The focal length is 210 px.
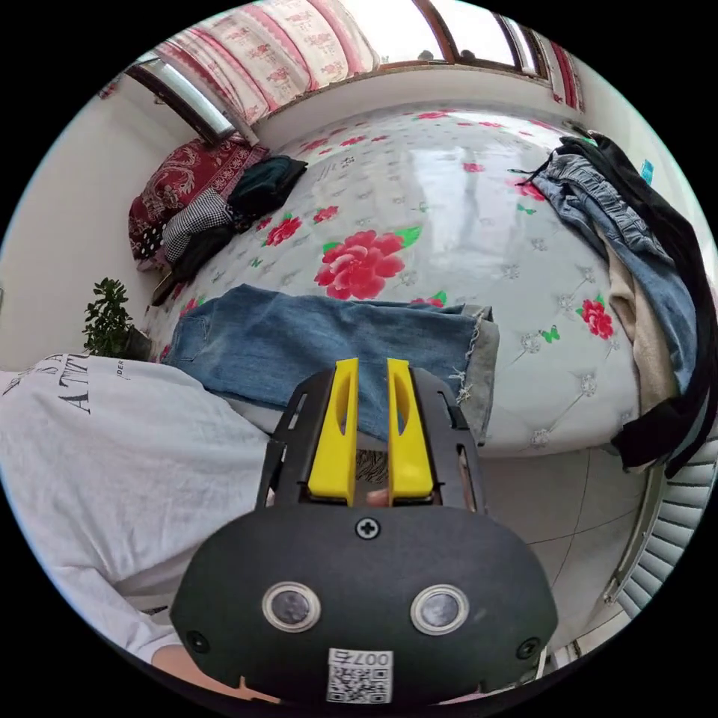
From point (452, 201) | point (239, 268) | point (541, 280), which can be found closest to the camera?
point (541, 280)

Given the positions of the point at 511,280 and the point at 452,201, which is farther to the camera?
the point at 452,201

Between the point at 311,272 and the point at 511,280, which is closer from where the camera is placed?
the point at 511,280

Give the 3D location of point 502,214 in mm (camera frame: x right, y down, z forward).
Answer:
(445, -474, 461)

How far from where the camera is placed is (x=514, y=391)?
350 millimetres

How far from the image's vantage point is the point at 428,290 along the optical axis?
477mm

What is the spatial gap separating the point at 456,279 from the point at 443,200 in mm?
367

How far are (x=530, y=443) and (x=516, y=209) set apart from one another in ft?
2.27

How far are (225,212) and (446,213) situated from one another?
125.8cm

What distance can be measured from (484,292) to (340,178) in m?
0.96

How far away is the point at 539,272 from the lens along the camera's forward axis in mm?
384

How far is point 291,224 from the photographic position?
0.81m

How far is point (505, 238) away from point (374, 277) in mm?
400

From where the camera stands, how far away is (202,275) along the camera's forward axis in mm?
1047

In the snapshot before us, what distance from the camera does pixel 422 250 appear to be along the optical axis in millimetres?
514

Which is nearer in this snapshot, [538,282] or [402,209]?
[538,282]

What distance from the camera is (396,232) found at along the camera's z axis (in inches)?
22.29

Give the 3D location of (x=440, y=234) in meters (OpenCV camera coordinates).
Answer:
(0.231, -0.379, 0.510)

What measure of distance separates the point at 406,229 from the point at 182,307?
4.508 ft

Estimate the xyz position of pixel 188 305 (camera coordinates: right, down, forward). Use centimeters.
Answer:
(-106.1, -37.2, 100.3)

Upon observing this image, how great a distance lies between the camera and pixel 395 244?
0.55m

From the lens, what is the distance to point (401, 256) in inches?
20.98

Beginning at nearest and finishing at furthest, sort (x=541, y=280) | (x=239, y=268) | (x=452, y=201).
(x=541, y=280), (x=452, y=201), (x=239, y=268)
